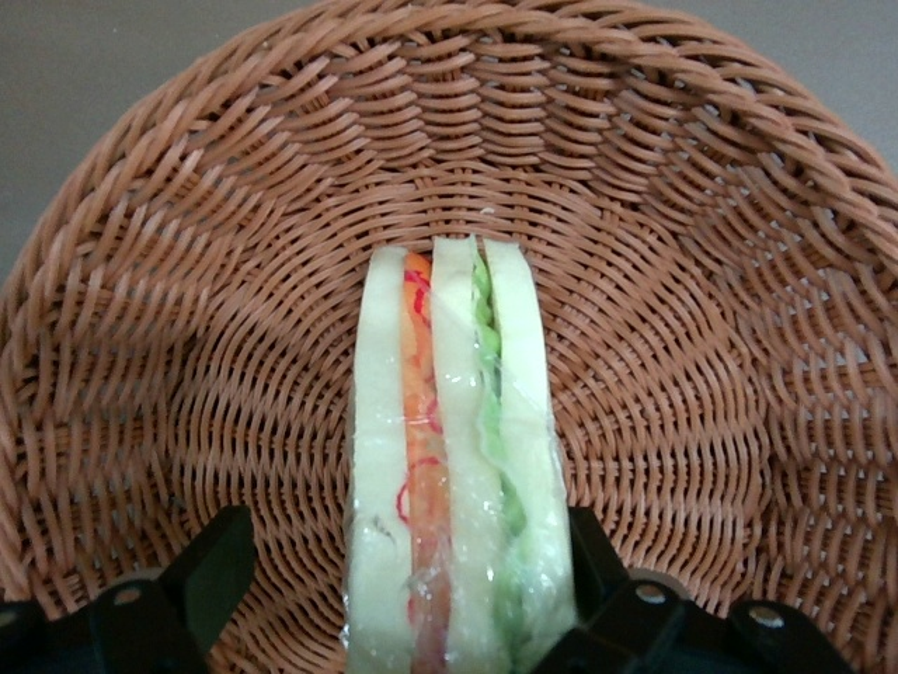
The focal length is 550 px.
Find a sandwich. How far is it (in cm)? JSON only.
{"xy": [459, 579], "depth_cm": 11.7}
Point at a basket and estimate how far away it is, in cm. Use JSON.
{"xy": [703, 221], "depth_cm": 17.5}
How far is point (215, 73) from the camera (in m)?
0.15
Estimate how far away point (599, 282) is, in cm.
18.5
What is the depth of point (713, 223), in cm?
17.4
